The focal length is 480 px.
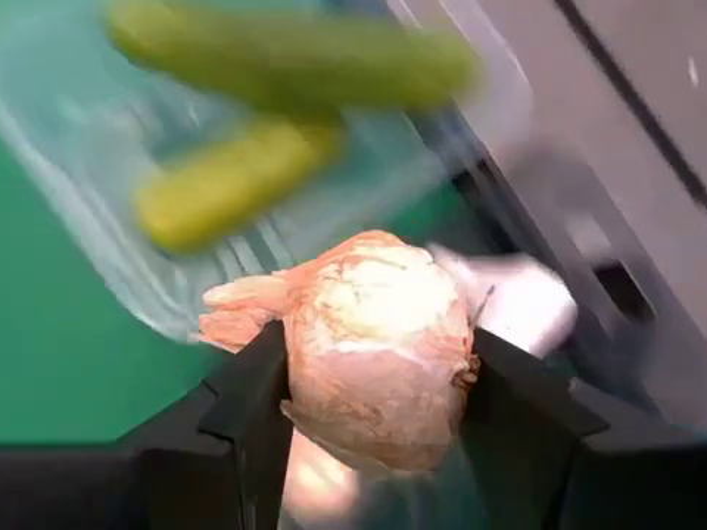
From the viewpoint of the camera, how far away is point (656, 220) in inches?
15.99

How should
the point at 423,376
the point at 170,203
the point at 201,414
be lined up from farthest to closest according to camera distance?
1. the point at 170,203
2. the point at 423,376
3. the point at 201,414

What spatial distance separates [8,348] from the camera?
22.7cm

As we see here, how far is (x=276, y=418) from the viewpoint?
0.09 meters

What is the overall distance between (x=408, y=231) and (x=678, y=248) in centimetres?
25.8

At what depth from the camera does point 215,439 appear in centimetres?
6.0

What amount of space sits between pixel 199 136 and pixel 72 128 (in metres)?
0.07

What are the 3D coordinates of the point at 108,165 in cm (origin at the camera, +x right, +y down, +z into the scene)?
(-13.9, -5.6, 25.7)

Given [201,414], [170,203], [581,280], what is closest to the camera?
[201,414]

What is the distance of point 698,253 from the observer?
16.33 inches

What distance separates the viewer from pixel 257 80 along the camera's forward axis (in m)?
0.22

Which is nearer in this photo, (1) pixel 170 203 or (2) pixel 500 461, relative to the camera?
(2) pixel 500 461

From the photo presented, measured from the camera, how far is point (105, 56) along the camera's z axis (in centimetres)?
27.0

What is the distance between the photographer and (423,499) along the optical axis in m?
0.27

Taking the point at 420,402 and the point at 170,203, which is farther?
the point at 170,203

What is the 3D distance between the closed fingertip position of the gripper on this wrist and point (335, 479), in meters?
0.16

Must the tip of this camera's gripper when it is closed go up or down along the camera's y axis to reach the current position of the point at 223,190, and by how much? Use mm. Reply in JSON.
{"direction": "up", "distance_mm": 56}

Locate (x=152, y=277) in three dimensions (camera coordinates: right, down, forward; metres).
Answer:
(-0.111, 0.007, 0.254)

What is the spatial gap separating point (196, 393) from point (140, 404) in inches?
8.00

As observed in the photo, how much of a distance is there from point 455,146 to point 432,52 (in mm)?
50

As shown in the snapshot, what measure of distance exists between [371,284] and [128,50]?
0.17 m

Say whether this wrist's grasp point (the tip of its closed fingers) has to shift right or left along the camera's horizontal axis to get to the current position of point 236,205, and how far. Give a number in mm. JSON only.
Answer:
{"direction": "left", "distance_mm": 60}

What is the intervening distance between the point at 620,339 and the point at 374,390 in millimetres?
232

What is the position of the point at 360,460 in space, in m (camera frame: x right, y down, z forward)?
(0.001, 0.037, 0.091)

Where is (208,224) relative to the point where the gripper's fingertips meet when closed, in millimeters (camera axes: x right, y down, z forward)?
(-73, -39, 121)

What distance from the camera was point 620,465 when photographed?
51 millimetres

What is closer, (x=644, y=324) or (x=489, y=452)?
(x=489, y=452)
